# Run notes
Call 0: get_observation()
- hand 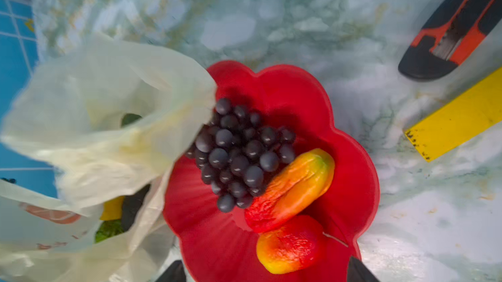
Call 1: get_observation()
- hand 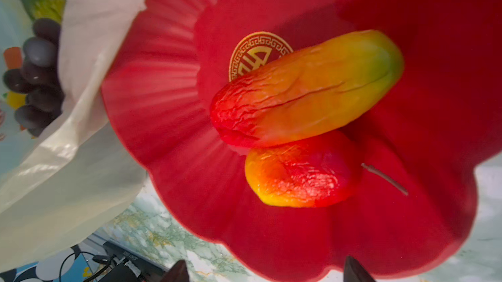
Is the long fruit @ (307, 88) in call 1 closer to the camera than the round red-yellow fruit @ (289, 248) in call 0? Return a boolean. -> true
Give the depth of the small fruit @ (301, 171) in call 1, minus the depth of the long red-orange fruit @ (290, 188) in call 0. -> -8.9 centimeters
